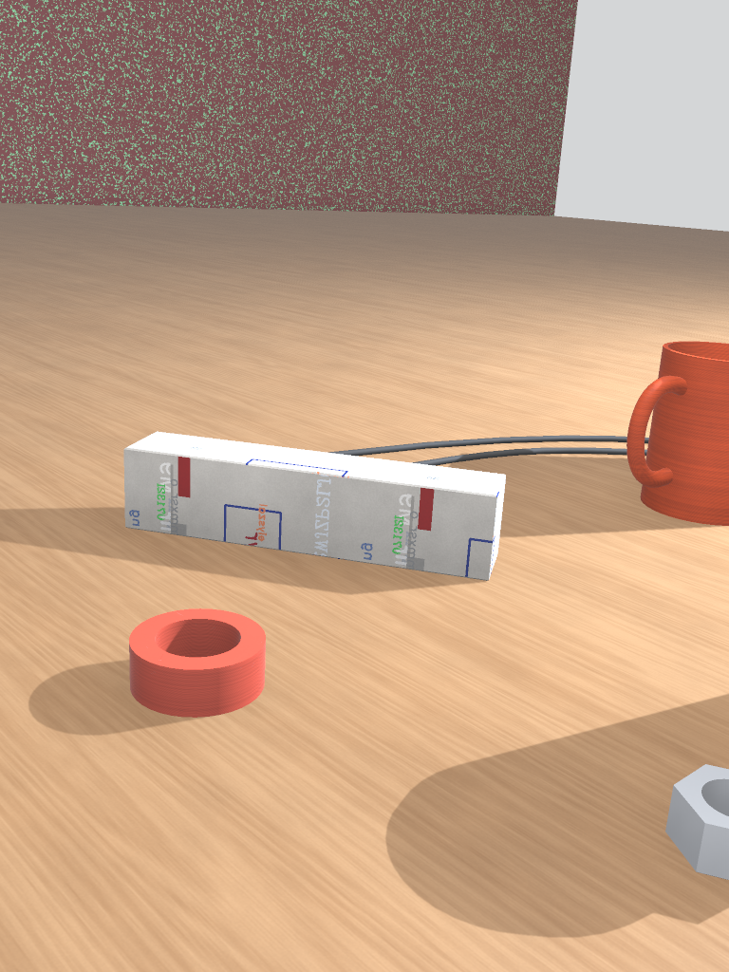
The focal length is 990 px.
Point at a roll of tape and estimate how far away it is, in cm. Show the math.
Location: (199, 676)
Edges: (129, 663), (264, 663)
Span in the image = 264 - 129 = 135 px
Real span: about 4.9 cm
Depth = focal length * real span / span in the image = 990 * 4.9 / 135 = 35.9 cm
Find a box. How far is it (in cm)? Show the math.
Location: (316, 503)
Edges: (124, 481), (499, 528)
Span in the image = sqrt((499 - 124)^2 + (528 - 481)^2) = 378 px
Real span: about 19.7 cm
Depth = focal length * real span / span in the image = 990 * 19.7 / 378 = 51.6 cm
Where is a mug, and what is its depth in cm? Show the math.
Location: (684, 435)
Edges: (677, 342), (677, 518)
Span in the image = 518 - 342 = 176 px
Real span: about 11.3 cm
Depth = focal length * real span / span in the image = 990 * 11.3 / 176 = 63.6 cm
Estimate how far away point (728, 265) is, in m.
2.710
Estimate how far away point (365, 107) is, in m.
4.725
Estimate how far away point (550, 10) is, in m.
5.397
